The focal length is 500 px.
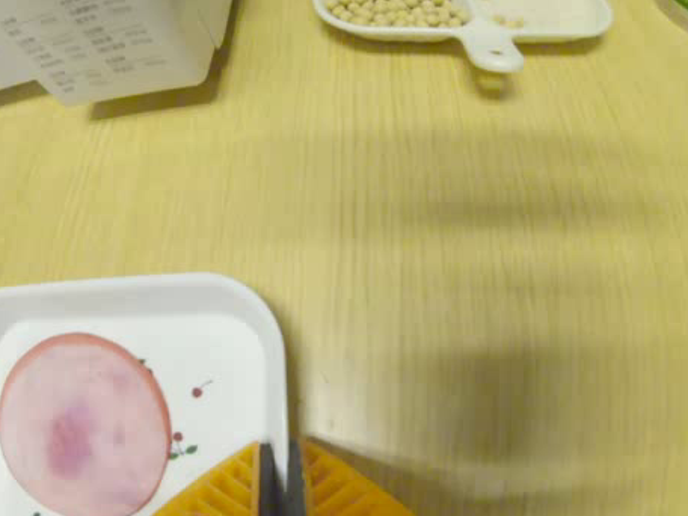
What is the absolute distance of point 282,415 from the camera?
0.137m

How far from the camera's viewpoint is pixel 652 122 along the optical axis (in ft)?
0.599

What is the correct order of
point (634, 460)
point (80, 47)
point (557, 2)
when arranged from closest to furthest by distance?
point (634, 460) < point (80, 47) < point (557, 2)

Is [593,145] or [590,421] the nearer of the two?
[590,421]

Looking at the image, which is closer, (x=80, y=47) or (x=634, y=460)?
(x=634, y=460)

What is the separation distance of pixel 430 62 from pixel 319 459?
191mm

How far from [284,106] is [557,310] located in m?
0.148

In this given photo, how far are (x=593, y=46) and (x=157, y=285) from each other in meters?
0.240

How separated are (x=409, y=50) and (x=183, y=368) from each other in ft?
0.614

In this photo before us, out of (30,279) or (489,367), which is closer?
(489,367)

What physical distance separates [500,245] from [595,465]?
9.7 centimetres

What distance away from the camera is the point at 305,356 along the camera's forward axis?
16.3 cm

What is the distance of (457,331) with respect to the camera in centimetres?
16.1

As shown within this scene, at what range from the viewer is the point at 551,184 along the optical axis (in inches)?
6.99

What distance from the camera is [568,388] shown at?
0.488 ft

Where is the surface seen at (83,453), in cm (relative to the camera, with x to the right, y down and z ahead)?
(-9.3, 8.3, 14.5)

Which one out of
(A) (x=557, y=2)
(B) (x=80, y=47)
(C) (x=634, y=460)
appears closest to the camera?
(C) (x=634, y=460)

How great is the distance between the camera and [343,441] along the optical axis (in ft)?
0.493

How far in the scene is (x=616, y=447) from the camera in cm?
13.8

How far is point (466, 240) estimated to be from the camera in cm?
17.3

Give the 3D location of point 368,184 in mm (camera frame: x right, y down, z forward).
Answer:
(10, -32, 186)

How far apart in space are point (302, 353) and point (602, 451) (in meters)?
0.116

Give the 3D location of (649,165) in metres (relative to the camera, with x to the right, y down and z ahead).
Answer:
(0.135, -0.045, 0.176)
